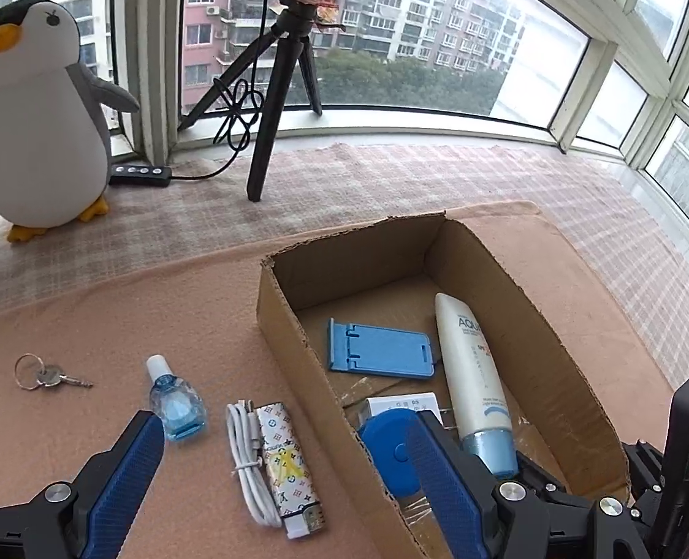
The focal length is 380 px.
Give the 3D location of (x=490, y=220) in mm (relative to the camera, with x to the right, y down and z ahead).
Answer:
(177, -73, 430)

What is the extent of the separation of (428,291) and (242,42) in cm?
33.5

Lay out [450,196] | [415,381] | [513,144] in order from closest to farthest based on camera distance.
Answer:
[415,381], [450,196], [513,144]

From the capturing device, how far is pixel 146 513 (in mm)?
154

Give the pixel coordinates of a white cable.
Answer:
[247,460]

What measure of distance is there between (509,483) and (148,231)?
31.4cm

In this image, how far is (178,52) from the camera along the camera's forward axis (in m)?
0.314

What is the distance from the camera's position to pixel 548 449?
24.0 centimetres

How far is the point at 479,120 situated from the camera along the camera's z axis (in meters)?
0.649

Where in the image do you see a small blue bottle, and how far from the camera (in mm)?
(176,411), 184 mm

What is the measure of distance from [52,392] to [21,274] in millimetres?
122

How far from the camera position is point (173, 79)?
0.311m

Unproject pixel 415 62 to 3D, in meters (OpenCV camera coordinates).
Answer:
(0.118, -0.327, 0.498)

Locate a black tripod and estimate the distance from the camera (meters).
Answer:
(279,90), 0.306 meters

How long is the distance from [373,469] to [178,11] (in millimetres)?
389

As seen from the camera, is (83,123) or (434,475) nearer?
(434,475)

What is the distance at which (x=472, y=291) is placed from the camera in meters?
0.291

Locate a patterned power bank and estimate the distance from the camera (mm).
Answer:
(290,472), 186 mm

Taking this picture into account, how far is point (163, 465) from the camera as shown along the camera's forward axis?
17.6 centimetres

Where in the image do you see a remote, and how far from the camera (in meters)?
(140, 174), 0.326 meters

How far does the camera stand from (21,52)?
0.500 feet

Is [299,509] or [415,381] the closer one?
[299,509]

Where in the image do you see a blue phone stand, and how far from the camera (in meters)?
(382, 349), 0.253 meters
